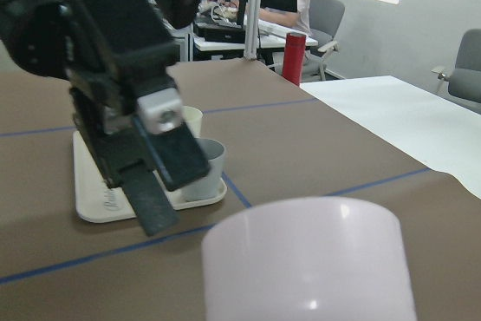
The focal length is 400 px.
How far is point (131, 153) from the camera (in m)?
0.24
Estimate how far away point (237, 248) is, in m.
0.12
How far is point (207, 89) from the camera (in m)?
1.07
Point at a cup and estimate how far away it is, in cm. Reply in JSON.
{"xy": [307, 280], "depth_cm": 10.9}
